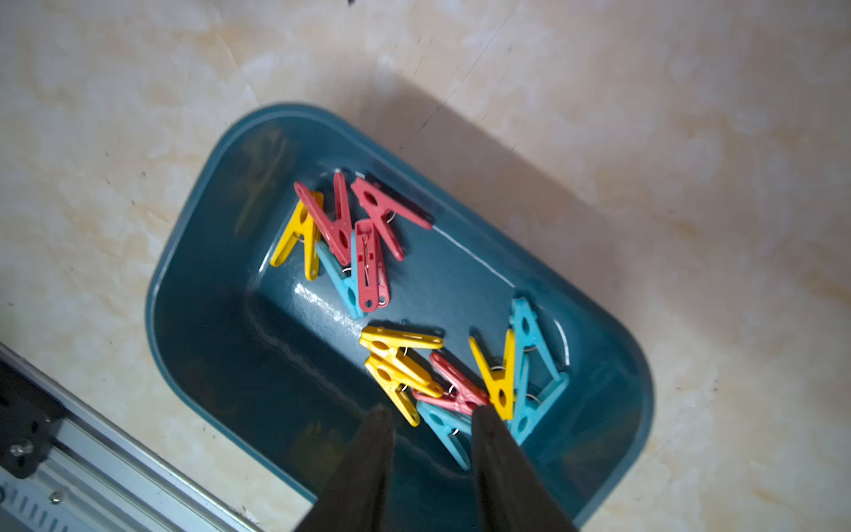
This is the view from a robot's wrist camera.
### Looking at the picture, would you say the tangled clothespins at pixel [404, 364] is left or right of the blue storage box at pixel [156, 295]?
right

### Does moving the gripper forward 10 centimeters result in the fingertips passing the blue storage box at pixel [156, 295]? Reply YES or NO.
YES

